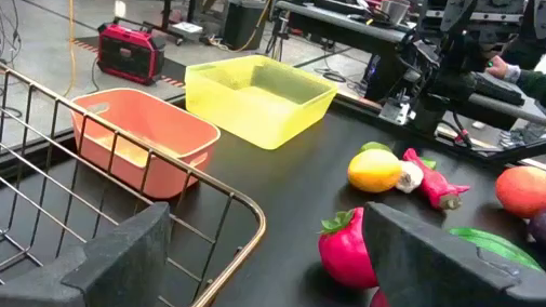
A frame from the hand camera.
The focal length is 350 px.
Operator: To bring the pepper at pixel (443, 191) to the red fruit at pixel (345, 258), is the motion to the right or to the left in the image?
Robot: Left
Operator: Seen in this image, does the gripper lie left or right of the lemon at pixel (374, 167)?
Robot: Left
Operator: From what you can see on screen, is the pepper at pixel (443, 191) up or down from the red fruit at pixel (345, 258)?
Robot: Up
